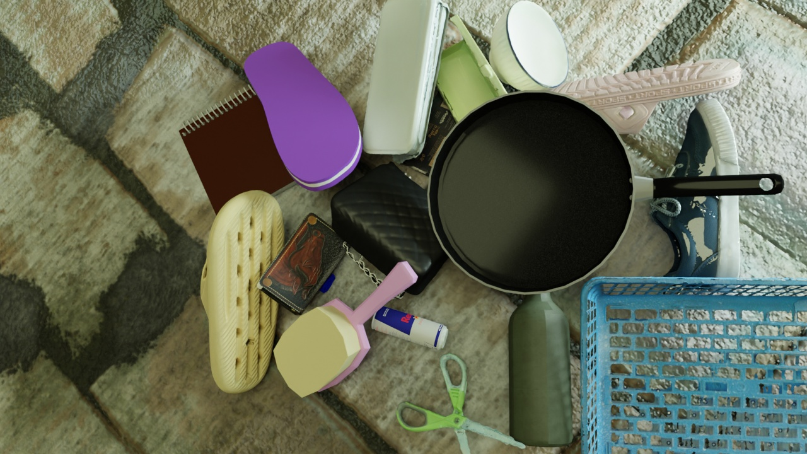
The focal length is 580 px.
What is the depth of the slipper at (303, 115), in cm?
78.3
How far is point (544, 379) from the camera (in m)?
0.647
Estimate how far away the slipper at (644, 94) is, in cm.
71.0
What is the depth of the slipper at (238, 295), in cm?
74.5
